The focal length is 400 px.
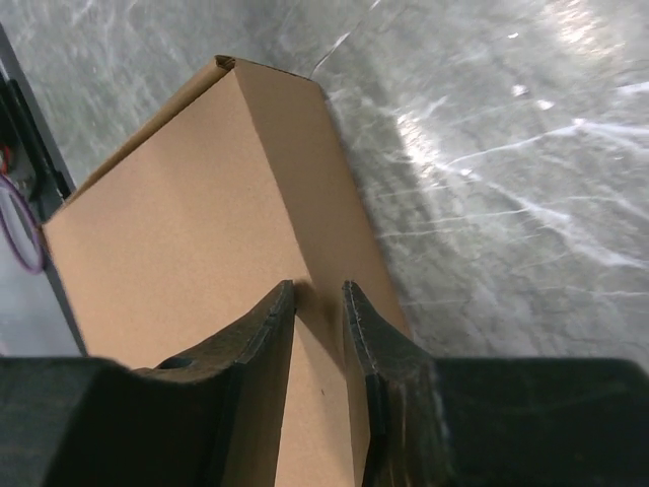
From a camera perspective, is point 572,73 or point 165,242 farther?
point 165,242

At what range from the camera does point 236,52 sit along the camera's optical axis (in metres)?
0.226

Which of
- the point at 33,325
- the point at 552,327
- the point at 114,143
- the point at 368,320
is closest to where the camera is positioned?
the point at 368,320

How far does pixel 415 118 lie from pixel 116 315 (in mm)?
190

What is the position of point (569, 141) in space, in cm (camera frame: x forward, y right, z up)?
(14.1, 8.5, 3.6)

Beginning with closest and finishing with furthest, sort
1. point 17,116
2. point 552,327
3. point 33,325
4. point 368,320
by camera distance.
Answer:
1. point 368,320
2. point 552,327
3. point 17,116
4. point 33,325

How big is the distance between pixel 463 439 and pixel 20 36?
526mm

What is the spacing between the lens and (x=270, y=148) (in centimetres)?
14.7

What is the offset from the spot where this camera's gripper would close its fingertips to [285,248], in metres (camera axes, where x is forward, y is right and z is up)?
(-0.003, -0.012, 0.016)

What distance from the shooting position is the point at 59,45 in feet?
1.138

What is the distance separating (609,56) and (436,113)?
61mm

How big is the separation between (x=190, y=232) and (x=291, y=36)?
113 mm

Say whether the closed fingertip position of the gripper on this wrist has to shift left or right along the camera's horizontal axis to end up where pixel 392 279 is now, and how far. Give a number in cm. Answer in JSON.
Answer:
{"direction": "right", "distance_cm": 3.5}

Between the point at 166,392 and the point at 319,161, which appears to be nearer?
the point at 166,392

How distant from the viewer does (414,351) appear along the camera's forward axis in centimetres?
8.3

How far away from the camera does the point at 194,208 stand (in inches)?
6.59

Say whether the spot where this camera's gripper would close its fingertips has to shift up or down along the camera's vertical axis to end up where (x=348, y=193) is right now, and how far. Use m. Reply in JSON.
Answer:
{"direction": "up", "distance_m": 0.041}

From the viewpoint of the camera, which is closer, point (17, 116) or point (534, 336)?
point (534, 336)

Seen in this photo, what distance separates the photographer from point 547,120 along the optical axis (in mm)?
144

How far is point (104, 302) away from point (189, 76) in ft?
0.486

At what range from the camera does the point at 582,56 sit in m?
0.134

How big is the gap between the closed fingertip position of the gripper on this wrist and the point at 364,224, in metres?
0.054

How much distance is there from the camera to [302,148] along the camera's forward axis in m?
0.165

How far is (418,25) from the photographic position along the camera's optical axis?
0.164 metres

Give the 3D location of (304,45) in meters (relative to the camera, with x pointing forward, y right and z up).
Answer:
(0.198, -0.014, 0.098)

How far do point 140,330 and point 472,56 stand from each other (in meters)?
0.205

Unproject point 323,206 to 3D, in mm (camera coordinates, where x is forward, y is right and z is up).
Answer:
(165, -3, 14)
